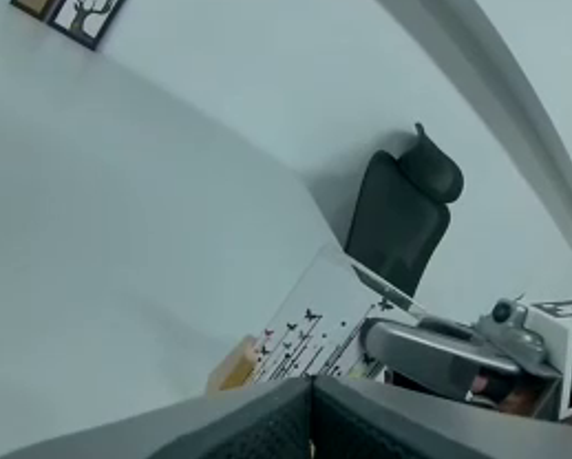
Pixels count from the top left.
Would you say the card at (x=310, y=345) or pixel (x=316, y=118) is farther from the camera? pixel (x=316, y=118)
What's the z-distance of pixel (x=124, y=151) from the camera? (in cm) 45.9 centimeters
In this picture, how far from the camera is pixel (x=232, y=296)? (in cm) 35.2 centimeters
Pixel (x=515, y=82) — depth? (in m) 0.885 meters
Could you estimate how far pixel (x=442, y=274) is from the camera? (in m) 1.366 meters
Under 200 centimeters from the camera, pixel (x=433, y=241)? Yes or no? yes
